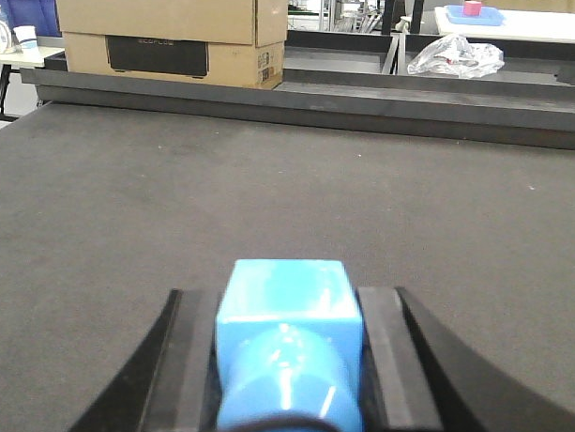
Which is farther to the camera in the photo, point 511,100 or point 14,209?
point 511,100

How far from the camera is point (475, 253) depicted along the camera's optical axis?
2.209ft

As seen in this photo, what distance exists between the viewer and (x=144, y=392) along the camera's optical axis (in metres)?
0.081

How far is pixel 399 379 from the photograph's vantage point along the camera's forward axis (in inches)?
3.42

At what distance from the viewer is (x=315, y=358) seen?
3.55 inches

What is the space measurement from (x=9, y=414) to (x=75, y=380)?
0.062m

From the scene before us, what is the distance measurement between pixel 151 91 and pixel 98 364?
720mm

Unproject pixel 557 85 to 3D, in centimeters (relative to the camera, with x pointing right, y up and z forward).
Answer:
(64.0, 30.9, 110.0)

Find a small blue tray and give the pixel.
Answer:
(471,14)

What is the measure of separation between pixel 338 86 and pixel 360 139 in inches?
11.29

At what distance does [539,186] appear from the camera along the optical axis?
2.729 ft

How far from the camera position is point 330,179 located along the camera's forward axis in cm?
84.5

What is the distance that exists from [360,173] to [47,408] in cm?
61.1

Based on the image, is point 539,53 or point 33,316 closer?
point 33,316

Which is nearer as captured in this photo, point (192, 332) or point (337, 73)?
point (192, 332)

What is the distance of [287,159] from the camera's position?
0.907m

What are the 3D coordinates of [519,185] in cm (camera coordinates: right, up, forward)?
(41.3, 5.5, 83.4)

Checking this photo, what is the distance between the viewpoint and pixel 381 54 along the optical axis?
1907 mm

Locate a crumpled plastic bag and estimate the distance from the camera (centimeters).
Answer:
[454,57], 165.8 centimeters
